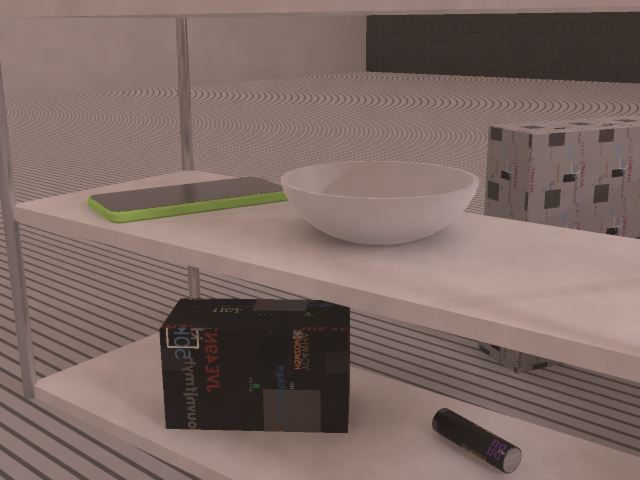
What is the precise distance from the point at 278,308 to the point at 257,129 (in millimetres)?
1683

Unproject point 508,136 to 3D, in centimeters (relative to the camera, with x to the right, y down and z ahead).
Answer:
(15.4, -8.5, 63.8)

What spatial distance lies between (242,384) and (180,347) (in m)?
0.050

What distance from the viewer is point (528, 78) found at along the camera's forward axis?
409.8 cm

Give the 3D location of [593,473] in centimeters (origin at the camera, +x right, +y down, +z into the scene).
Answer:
(17.5, 14.9, 49.8)

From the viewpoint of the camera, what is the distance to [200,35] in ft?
12.404

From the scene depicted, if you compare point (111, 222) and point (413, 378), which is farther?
point (413, 378)

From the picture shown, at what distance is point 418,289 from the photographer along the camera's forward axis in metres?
0.397

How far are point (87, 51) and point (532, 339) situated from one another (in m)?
3.299

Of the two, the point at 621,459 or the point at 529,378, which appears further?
the point at 529,378

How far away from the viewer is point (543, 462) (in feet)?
1.676

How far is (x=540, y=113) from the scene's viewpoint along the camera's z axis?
254.5 cm

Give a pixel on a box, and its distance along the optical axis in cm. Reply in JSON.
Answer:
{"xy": [256, 365], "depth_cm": 53.8}

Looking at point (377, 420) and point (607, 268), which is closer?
point (607, 268)

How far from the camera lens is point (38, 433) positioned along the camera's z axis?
0.573m

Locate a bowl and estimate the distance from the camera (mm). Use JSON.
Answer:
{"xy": [379, 212], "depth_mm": 438}

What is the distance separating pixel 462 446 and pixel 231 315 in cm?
18.3

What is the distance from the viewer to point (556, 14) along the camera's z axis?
3929mm

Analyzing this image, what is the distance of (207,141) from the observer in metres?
1.989
